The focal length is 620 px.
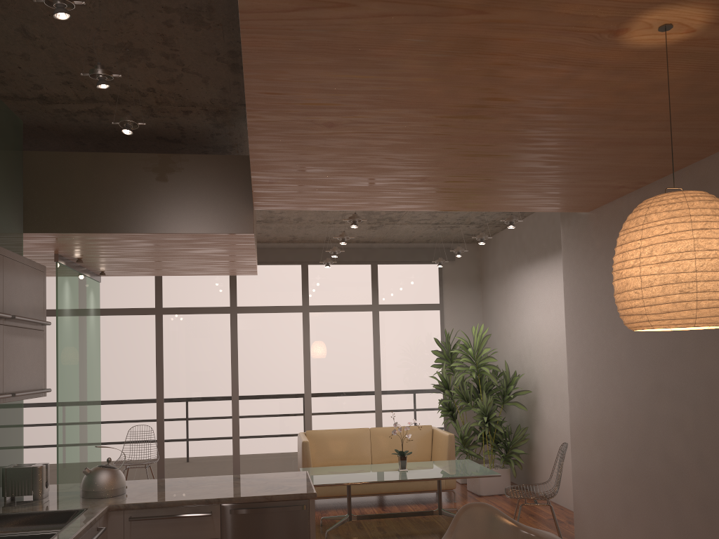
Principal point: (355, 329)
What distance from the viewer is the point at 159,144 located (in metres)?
4.81

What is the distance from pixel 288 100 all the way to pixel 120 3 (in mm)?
1048

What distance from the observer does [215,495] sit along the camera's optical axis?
3715 mm

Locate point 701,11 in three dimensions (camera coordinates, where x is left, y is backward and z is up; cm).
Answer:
(-113, -202, 104)

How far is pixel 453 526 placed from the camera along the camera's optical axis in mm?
3381

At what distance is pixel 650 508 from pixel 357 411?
5.18m

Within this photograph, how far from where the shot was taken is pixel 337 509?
7015mm

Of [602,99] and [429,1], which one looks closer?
[429,1]

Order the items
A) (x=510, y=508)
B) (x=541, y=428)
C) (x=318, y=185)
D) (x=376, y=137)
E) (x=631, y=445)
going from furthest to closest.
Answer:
(x=541, y=428) > (x=510, y=508) > (x=631, y=445) > (x=318, y=185) > (x=376, y=137)

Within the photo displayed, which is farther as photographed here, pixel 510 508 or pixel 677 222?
pixel 510 508

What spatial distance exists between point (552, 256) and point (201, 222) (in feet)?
13.8

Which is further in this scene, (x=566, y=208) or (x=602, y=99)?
(x=566, y=208)

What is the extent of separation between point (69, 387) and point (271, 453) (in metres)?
3.87

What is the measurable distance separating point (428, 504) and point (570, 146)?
16.0 ft

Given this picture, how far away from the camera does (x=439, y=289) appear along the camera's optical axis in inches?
362

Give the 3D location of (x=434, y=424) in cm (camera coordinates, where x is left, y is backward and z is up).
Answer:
(-116, -909, -139)

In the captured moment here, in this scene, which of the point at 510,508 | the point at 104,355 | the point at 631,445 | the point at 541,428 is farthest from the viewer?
the point at 104,355

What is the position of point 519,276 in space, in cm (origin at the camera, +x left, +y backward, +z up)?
(-210, -793, 68)

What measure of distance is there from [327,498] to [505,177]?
444cm

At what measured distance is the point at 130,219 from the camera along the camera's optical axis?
4350 mm

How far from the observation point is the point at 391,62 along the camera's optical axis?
231 centimetres

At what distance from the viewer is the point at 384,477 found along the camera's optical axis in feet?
19.4

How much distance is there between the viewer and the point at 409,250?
9.13 metres
